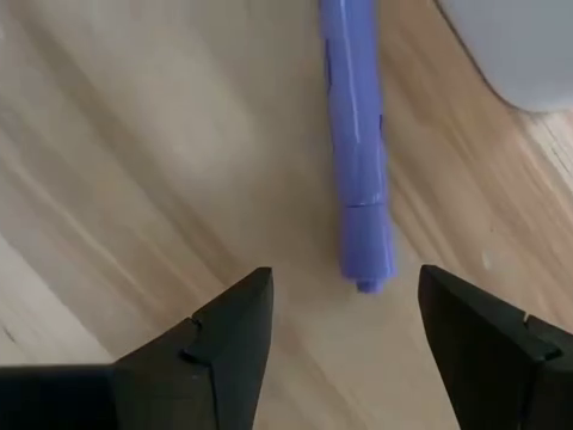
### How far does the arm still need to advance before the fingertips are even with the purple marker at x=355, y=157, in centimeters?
2.7 cm

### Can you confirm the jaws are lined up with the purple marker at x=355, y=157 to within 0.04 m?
Yes

